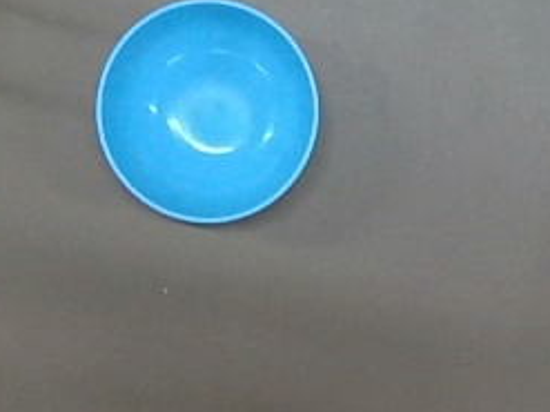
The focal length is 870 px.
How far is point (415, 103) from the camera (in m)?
0.566
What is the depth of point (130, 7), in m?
0.570
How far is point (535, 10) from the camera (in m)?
0.556
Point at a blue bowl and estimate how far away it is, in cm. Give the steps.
Position in the image: (208, 108)
Opposite edges: (94, 111), (319, 111)
Size in the image = 319 - 94 = 225 px
Physical size: about 13.7 cm
Depth = focal length * physical size / size in the image = 870 * 13.7 / 225 = 53.0 cm
